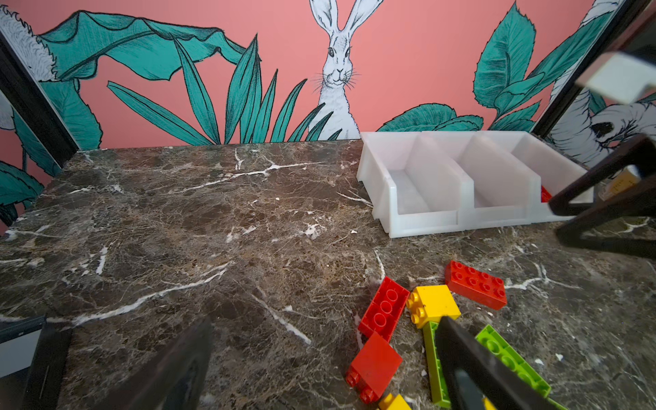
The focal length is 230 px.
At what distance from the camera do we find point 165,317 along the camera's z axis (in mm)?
246

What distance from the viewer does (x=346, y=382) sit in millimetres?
217

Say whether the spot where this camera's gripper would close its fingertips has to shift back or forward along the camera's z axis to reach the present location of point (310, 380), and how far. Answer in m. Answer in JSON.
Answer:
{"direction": "forward", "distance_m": 0.124}

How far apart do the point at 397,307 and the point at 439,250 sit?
132 mm

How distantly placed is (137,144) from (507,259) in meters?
0.696

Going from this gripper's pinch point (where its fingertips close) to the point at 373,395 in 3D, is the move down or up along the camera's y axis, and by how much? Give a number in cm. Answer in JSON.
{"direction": "down", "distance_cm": 10.5}

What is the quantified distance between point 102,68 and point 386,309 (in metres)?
0.566

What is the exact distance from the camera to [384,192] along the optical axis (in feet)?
1.050

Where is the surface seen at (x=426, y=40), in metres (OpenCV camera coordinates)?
(0.220, -0.311, 0.482)

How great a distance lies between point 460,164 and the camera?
18.34 inches

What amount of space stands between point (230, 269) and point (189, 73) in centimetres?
35.0

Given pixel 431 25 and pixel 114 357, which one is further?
pixel 431 25

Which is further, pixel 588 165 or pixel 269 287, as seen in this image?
pixel 588 165

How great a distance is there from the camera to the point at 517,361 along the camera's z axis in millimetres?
228

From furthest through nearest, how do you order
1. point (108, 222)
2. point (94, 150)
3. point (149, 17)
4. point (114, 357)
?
point (94, 150) → point (149, 17) → point (108, 222) → point (114, 357)

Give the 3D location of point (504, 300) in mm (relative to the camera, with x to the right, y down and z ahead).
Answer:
(220, 115, 276)

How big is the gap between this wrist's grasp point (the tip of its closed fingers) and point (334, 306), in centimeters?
18.9

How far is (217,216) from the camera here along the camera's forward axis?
0.348 metres

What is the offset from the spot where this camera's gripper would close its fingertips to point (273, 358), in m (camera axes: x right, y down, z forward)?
(-0.048, 0.099, 0.134)

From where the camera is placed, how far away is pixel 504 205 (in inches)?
15.01

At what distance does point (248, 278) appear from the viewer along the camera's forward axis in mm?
285

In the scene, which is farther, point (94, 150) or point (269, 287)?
point (94, 150)

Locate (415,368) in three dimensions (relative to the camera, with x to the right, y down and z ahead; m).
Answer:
(0.095, 0.162, 0.233)

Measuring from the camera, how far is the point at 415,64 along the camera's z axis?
1.668 ft

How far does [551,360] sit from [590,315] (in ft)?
0.336

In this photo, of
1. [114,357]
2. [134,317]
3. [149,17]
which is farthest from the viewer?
[149,17]

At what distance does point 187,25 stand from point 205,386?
18.79 inches
